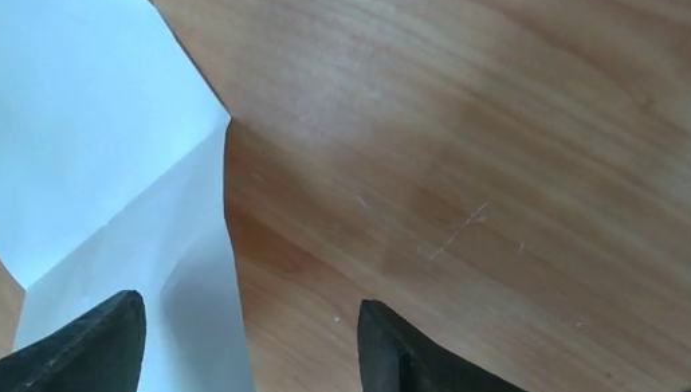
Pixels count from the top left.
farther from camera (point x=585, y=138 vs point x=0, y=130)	Point x=0, y=130.
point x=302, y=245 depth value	17.2cm.
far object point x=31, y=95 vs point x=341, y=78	Point x=31, y=95.
